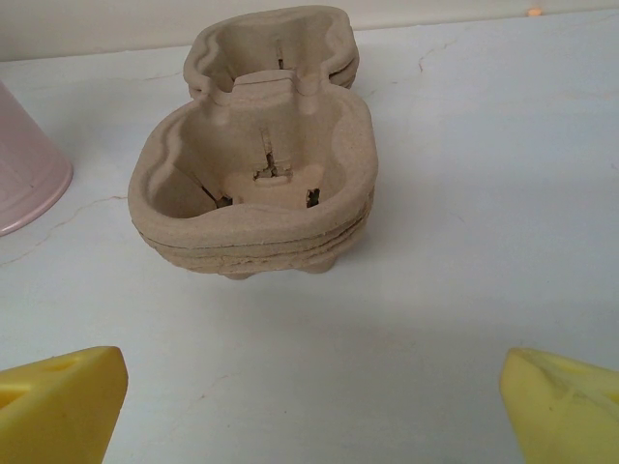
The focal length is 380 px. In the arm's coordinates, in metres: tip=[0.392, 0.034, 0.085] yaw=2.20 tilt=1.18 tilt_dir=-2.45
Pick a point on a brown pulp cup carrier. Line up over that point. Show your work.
Brown pulp cup carrier: pixel (252, 181)
Spot straight below the gripper: (339, 436)
Gap right in the image ≈ -0.042 m
Gap up in the image ≈ 0.128 m
Image right, in the arm's axes = (cos(yaw), sin(yaw)) = (cos(2.20), sin(2.20)) = (-0.589, 0.808)
Image up, in the arm's axes = (-sin(yaw), cos(yaw)) = (-0.808, -0.589)
Move = gap right × image right + gap up × image up = -0.042 × (-0.589, 0.808) + 0.128 × (-0.808, -0.589) = (-0.079, -0.109) m
Target = tip + move = (0.392, 0.034) + (-0.079, -0.109) = (0.313, -0.075) m
Distance to move = √((-0.079)² + (-0.109)²) = 0.135 m
Already lined up (within 0.02 m)? 0.135 ≥ 0.02, so no
